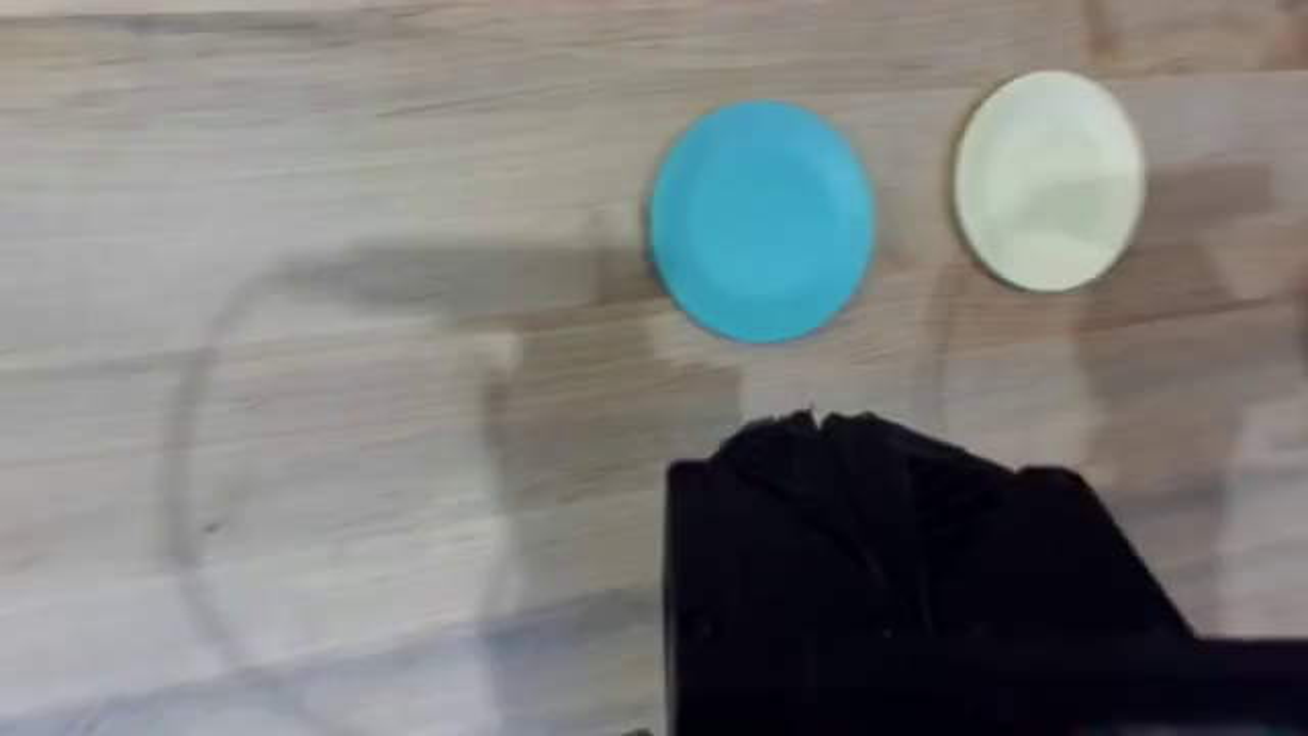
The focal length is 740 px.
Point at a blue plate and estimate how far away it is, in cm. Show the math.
Pixel: (761, 205)
Endpoints: (762, 103), (762, 342)
Size in pixels = 342 - 103 = 239 px
Real size ~ 11.5 cm
Depth = focal length * real size / size in pixels = 740 * 11.5 / 239 = 35.6 cm
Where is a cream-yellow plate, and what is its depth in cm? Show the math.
Pixel: (1051, 160)
Endpoints: (1049, 72), (1049, 291)
Size in pixels = 291 - 72 = 219 px
Real size ~ 11.5 cm
Depth = focal length * real size / size in pixels = 740 * 11.5 / 219 = 38.9 cm
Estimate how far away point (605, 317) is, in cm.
35.5
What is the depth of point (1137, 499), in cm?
43.3
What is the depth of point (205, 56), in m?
0.311
